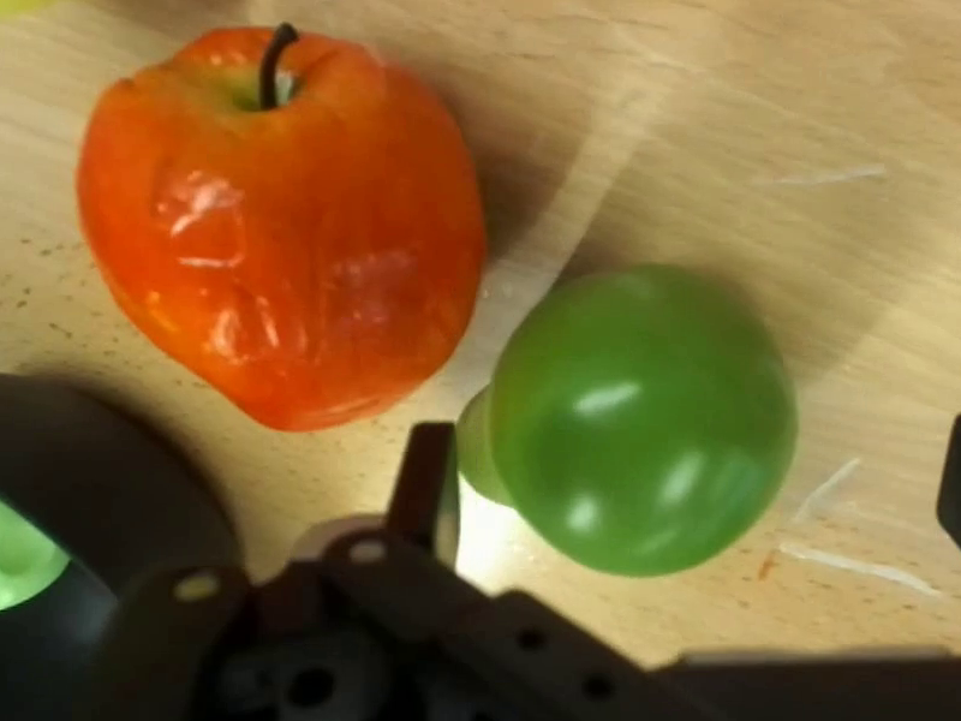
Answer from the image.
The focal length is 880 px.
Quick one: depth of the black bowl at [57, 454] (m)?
0.260
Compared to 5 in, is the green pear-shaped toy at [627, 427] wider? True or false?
False
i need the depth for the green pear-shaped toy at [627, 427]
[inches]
6.4
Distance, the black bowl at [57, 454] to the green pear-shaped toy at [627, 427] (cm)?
19.1
